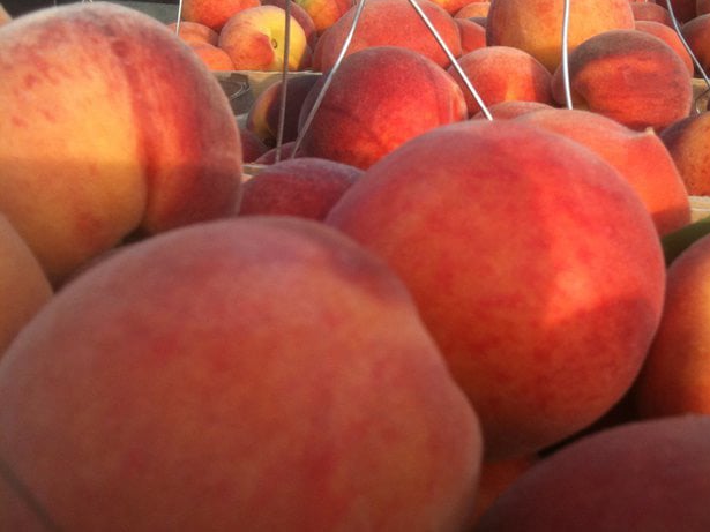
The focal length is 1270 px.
distance pixel (x=405, y=211) and the peach at pixel (x=517, y=271)
Use m. Roughly is fine. 0.03
Please report the distance between the lens and the peach at pixel (x=517, y=271). Use m. Roughly is fine. 0.27
Determine the additional camera distance of pixel (x=405, y=211) over pixel (x=118, y=354). Use m. Roughly is fine. 0.06
Checking: how far is pixel (x=560, y=419) from my camera right now? Use m. Roughly is fine. 0.28
camera to pixel (x=488, y=171) distance pls
Use m. Roughly is fine. 0.28
